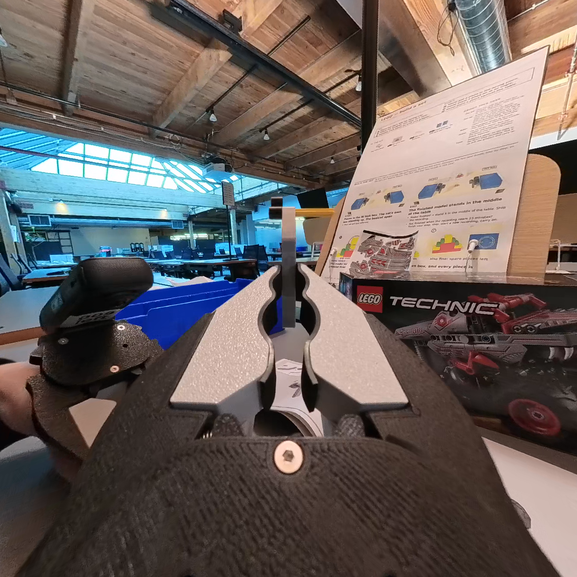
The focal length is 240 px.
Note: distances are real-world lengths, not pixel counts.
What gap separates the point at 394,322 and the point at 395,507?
0.241 meters

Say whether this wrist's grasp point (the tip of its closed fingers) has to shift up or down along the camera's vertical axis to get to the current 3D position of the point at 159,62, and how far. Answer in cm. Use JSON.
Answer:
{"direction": "up", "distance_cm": 300.6}

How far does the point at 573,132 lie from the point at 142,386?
8.159 meters

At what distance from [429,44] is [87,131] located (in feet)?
16.471

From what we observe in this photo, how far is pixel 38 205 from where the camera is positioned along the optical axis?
4947 mm

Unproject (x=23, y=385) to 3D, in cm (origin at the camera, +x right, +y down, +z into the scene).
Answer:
(-20.8, 7.6, 19.0)

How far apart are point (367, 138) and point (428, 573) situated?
97.3 centimetres

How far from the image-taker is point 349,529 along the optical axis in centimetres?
4.1

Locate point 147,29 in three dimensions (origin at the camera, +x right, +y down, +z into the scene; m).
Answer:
(-1.609, -2.956, 2.761)

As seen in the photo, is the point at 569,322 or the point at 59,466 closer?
the point at 59,466

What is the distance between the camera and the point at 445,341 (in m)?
0.238

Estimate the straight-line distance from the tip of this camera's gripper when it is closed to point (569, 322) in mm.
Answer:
224

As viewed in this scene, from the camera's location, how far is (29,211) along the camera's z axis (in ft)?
16.112

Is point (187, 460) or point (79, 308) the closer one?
point (187, 460)

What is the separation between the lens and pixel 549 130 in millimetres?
4893

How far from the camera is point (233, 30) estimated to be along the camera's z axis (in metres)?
2.537

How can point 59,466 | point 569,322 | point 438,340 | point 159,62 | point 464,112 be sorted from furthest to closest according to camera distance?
point 159,62 > point 464,112 > point 438,340 > point 569,322 > point 59,466

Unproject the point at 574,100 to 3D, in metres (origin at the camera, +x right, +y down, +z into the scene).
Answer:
(4.869, -3.199, 4.127)

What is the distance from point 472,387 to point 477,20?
10.498 ft

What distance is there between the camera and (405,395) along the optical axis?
6.5 cm

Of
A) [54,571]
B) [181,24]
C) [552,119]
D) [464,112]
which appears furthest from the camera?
[552,119]

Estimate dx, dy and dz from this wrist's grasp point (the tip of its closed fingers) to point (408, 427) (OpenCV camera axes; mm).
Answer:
(29, 48, -94)

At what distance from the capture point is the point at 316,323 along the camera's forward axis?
91 millimetres

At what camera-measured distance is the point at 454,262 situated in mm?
340

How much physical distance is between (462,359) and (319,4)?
387.7cm

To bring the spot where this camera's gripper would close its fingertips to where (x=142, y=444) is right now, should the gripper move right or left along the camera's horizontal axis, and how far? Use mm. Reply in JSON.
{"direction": "left", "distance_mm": 33}

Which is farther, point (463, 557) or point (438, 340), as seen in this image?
point (438, 340)
